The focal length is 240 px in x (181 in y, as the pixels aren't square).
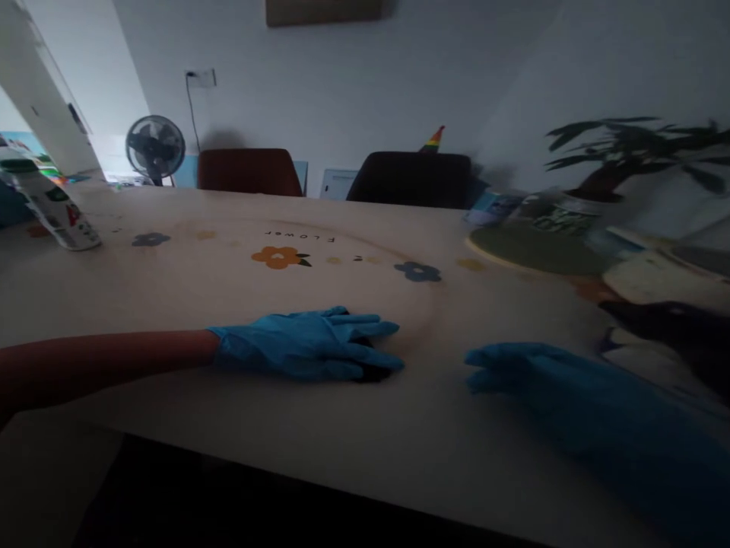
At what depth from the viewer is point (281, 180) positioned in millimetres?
906

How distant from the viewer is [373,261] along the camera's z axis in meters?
0.488

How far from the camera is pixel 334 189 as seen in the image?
1.671 m

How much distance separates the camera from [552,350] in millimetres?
272

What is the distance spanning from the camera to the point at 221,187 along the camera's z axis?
0.773 metres

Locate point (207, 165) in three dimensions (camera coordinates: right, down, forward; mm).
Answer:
(-563, -541, 740)

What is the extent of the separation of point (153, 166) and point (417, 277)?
68.10 inches

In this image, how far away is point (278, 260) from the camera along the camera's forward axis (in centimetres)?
42.1

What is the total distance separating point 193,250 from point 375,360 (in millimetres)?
403

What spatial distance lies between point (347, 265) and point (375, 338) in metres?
0.196

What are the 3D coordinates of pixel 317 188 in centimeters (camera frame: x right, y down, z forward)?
(-32.0, -78.2, 163.2)

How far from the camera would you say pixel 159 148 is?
1056mm

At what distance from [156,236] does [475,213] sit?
2.616 ft

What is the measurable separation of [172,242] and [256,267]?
0.710ft

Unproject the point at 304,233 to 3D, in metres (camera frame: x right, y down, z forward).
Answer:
(-0.134, -0.123, 0.535)

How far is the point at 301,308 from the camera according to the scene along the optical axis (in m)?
0.316

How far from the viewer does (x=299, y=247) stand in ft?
1.570
